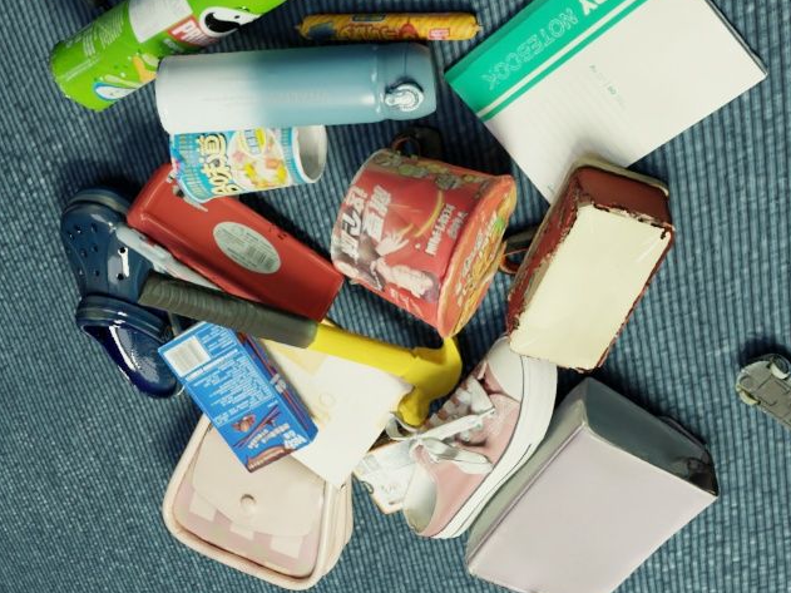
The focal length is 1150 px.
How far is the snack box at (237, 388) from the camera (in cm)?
112.3
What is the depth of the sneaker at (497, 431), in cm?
102.2
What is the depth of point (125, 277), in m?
1.102
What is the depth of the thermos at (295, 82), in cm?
91.4
